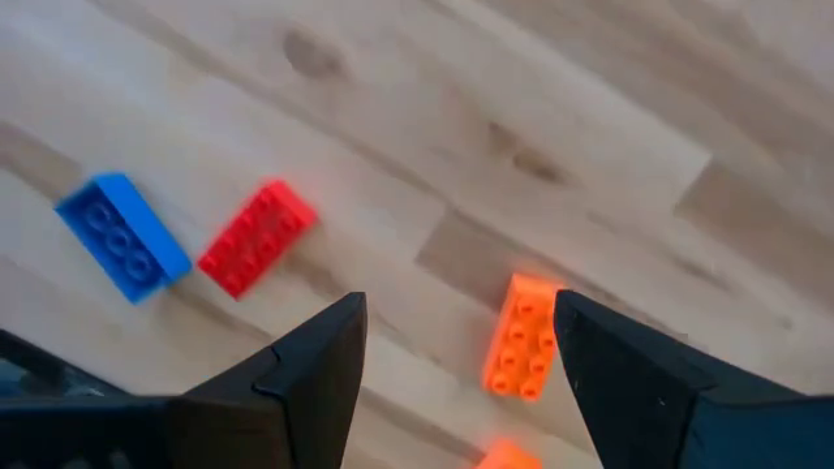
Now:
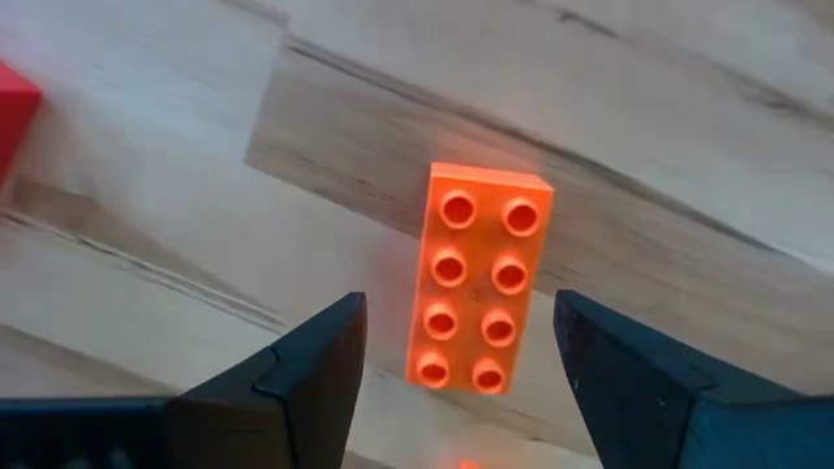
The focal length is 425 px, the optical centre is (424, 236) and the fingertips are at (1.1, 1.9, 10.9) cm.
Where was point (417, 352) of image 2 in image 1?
[494, 374]
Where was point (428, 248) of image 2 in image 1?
[507, 321]
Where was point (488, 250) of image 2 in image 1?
[537, 328]
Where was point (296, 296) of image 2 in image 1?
[427, 337]
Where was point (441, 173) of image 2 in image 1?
[517, 284]
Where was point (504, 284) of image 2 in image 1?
[543, 346]
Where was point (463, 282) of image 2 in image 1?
[523, 342]
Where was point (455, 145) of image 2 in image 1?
[525, 268]
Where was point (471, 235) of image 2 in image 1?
[530, 319]
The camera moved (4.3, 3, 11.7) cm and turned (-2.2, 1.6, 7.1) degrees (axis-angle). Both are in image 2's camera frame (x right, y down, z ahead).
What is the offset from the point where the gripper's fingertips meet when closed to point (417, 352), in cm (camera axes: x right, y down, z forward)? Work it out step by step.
Same point in image 1: (494, 374)
Lens distortion: small
Corrected for the turn = (494, 374) rotated by (2.2, -1.6, -7.1) degrees = (496, 347)
Parallax in x = 496 - 417 = 79 px
Pixels from centre = 496 - 424 = 72 px
Depth = (focal length * move right - pixels from centre * move ahead) / parallax = (425 * 4.3 - 72 * 11.7) / 79 = (1827.5 - 842.4) / 79 = 985.1 / 79 = 12.5 cm
Right of the camera = (x - centre x) * depth / focal length = (417 - 424) * 12.5 / 425 = -0.2 cm
Down from the camera = (y - centre y) * depth / focal length = (352 - 236) * 12.5 / 425 = 3.4 cm
Offset = (right, down, depth) - fingertips = (-0.2, 3.4, 12.5) - (1.1, 1.9, 10.9) = (-1.3, 1.5, 1.6) cm
Between the fingers? no
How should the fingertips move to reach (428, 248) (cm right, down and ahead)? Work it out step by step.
Same point in image 1: (507, 321)
Lens distortion: small
Corrected for the turn = (507, 321) rotated by (2.2, -1.6, -7.1) degrees = (503, 294)
Parallax in x = 503 - 428 = 75 px
Pixels from centre = 503 - 424 = 79 px
Depth = (focal length * move right - pixels from centre * move ahead) / parallax = (425 * 4.3 - 79 * 11.7) / 75 = (1827.5 - 924.3) / 75 = 903.2 / 75 = 12.0 cm
Right of the camera = (x - centre x) * depth / focal length = (428 - 424) * 12.0 / 425 = 0.1 cm
Down from the camera = (y - centre y) * depth / focal length = (248 - 236) * 12.0 / 425 = 0.3 cm
Offset = (right, down, depth) - fingertips = (0.1, 0.3, 12.0) - (1.1, 1.9, 10.9) = (-1.0, -1.6, 1.1) cm
Between the fingers? no
